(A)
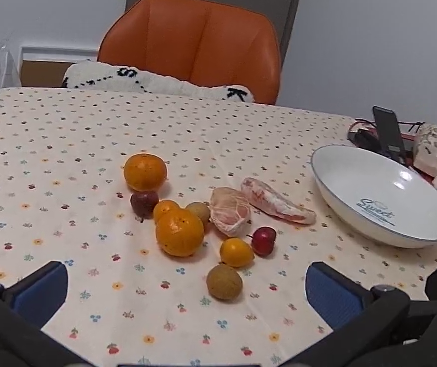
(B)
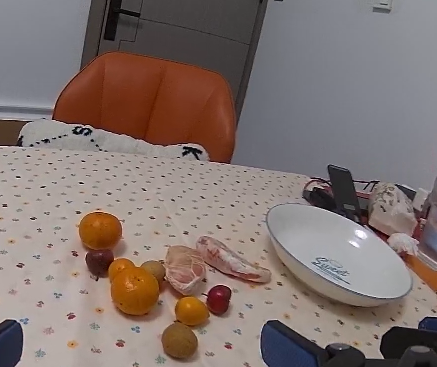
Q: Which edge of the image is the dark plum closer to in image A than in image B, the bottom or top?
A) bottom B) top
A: B
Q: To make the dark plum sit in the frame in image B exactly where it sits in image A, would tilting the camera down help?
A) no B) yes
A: B
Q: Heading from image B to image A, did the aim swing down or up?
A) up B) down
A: B
